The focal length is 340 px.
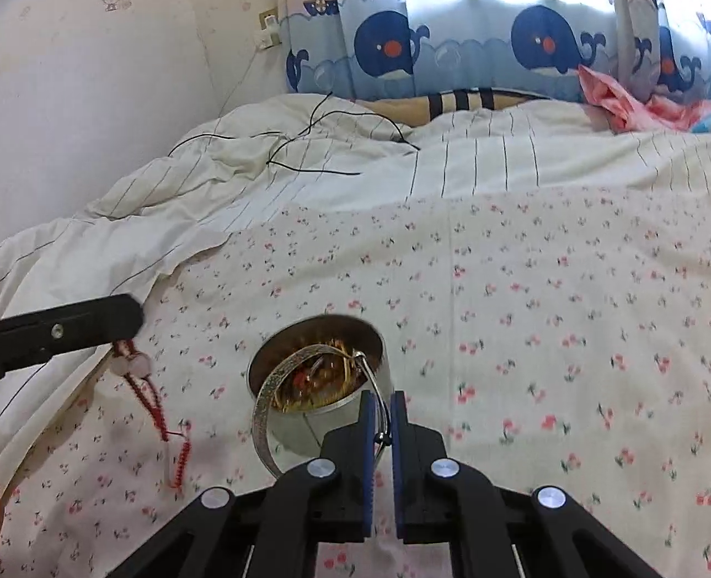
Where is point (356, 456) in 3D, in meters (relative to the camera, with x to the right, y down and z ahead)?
(0.000, 0.043, 0.081)

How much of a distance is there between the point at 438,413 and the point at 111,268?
501 millimetres

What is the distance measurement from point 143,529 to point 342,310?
0.862 ft

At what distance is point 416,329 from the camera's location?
27.9 centimetres

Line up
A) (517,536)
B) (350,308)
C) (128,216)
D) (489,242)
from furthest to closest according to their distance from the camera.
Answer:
(128,216) → (489,242) → (350,308) → (517,536)

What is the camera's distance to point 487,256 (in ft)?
1.123

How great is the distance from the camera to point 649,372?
16.3 cm

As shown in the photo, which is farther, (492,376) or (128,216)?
(128,216)

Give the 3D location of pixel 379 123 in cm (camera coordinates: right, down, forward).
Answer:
(5.9, -45.7, 85.7)

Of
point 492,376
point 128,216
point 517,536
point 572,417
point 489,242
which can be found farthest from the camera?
point 128,216

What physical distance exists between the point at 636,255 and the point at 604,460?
246 millimetres

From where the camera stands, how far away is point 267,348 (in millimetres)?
247

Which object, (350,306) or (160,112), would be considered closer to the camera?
(350,306)

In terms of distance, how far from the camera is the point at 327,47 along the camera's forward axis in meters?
0.853

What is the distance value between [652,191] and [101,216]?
106.2cm

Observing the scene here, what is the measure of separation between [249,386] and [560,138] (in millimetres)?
662

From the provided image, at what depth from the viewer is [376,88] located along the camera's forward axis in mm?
914

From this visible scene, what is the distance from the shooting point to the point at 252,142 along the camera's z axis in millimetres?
789

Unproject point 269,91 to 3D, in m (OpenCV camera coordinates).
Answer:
(-0.298, -0.667, 0.984)

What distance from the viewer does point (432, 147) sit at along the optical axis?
1.960 feet

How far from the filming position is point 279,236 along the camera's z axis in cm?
49.1

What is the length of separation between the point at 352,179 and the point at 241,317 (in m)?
0.359

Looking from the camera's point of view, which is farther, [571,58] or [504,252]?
[571,58]
